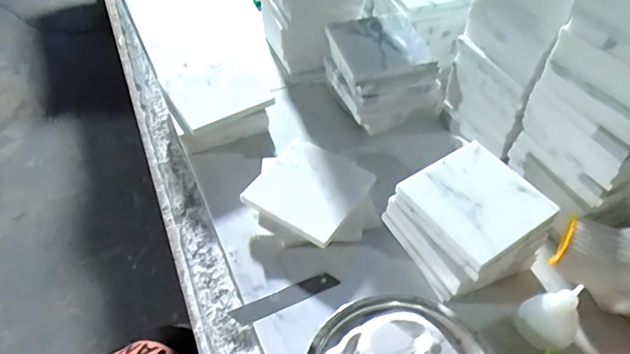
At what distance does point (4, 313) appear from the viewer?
1.153 meters

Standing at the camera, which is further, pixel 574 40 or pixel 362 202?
pixel 362 202

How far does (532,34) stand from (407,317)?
0.864 feet

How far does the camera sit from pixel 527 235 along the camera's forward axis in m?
0.408

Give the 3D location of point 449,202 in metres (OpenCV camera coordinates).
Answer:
(0.115, 0.022, 0.420)

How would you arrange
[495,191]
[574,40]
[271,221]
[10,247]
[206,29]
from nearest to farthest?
[574,40] < [495,191] < [271,221] < [206,29] < [10,247]

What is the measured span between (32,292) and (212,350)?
959mm

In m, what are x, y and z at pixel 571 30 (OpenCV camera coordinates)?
(0.196, -0.112, 0.376)

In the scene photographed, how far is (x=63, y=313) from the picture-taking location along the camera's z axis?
1185mm

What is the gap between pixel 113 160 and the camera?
128.8 cm

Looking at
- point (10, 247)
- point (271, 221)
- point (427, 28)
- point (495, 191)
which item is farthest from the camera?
point (10, 247)

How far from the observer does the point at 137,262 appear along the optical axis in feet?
4.056

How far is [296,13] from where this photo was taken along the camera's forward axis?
57.1 centimetres

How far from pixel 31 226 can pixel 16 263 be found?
0.096 meters

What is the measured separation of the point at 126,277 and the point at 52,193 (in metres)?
0.290

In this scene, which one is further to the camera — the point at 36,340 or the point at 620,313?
the point at 36,340

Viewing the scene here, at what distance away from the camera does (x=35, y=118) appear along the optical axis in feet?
4.376

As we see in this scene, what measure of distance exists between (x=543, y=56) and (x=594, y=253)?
0.574 ft

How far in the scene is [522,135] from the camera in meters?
0.478

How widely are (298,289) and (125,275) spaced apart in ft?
2.948

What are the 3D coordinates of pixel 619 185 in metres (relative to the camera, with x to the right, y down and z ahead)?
(0.258, 0.007, 0.418)

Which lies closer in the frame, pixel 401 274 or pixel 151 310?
pixel 401 274

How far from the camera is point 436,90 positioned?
0.570m
